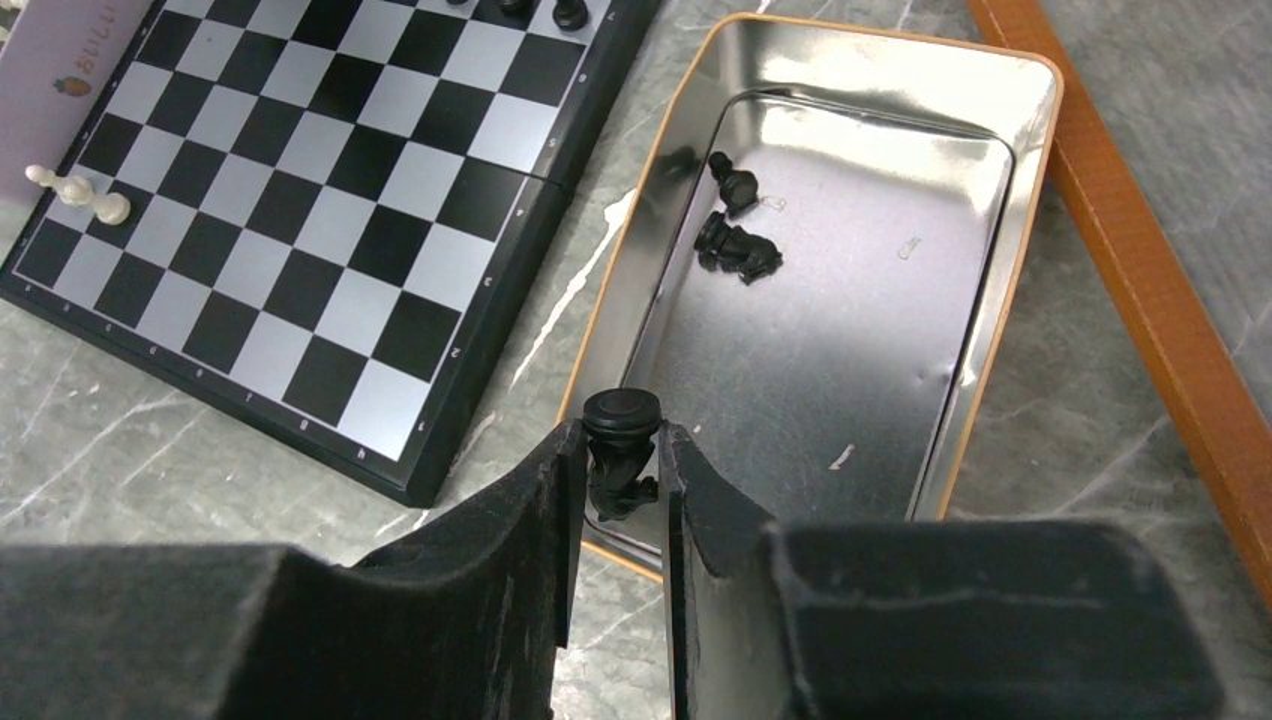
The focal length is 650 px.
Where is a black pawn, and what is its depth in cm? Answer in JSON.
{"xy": [740, 186], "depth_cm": 25.3}
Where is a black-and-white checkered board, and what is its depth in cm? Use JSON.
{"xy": [329, 135], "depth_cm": 30.3}
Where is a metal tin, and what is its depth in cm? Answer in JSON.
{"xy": [815, 366], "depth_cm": 24.1}
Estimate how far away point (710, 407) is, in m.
0.247
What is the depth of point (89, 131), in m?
0.344
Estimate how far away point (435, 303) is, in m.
0.268
